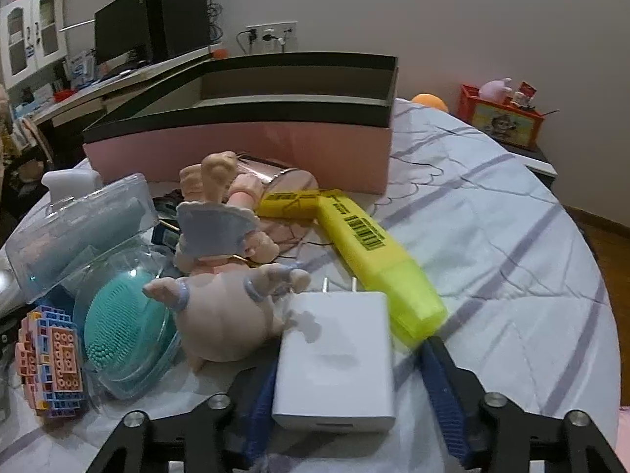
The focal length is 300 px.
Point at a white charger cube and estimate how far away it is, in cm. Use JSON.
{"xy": [334, 380], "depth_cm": 9.2}
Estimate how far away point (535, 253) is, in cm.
15.4
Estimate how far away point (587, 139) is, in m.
1.035
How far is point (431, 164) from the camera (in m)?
0.214
